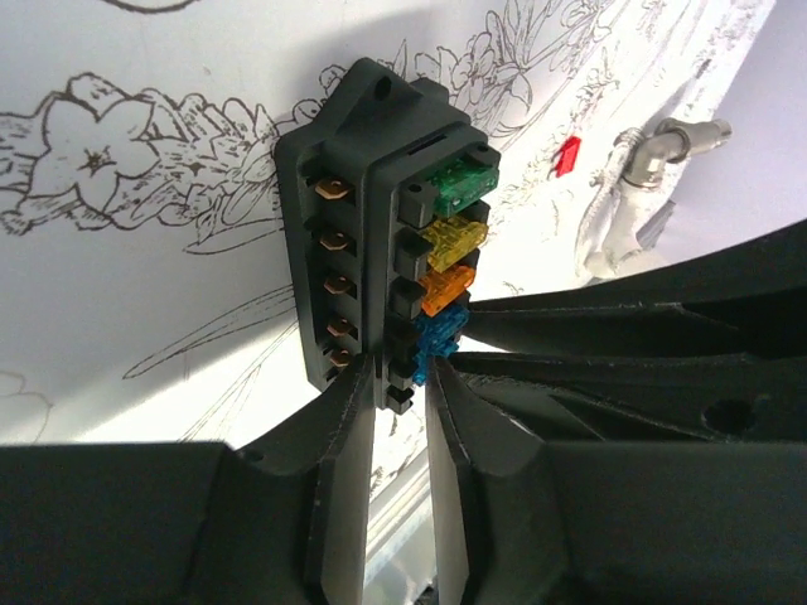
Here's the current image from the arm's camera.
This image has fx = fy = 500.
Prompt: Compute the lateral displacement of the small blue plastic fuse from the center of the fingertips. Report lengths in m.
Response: right: 0.016 metres

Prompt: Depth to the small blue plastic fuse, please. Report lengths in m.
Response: ~0.143 metres

